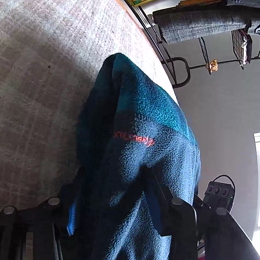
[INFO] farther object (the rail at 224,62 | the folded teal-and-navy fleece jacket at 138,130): the rail
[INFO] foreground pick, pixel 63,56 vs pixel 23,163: pixel 23,163
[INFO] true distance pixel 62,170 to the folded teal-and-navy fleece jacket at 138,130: 0.067 m
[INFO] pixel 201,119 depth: 1.315 m
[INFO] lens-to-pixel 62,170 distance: 0.109 m
